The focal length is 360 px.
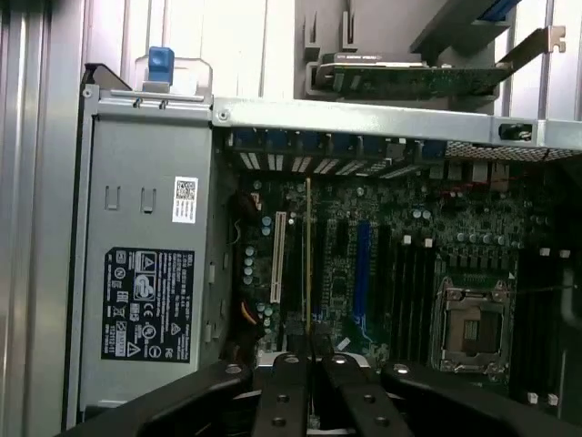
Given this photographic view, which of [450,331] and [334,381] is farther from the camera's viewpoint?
[450,331]

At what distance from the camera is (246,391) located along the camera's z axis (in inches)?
3.84

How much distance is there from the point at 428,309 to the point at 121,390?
0.28 metres

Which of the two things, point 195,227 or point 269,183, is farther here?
point 269,183

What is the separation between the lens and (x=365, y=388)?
0.295 feet

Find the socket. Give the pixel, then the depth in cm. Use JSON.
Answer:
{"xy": [473, 329], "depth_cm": 35.7}

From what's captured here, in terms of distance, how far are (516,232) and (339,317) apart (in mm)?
199

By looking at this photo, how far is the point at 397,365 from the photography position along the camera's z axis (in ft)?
0.34

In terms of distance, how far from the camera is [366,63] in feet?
0.95

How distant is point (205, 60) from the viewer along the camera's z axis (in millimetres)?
359

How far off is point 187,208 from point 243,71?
214 millimetres

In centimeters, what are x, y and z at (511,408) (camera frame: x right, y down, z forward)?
(5.1, 4.2, 8.1)

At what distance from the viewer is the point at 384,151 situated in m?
0.24

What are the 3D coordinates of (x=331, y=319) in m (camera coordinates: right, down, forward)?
(0.041, 0.095, 0.355)

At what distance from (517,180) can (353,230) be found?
176 millimetres

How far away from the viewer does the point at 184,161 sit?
20.3 centimetres

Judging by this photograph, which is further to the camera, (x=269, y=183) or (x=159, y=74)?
(x=269, y=183)

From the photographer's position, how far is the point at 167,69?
0.20 metres

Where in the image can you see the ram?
[308,256]
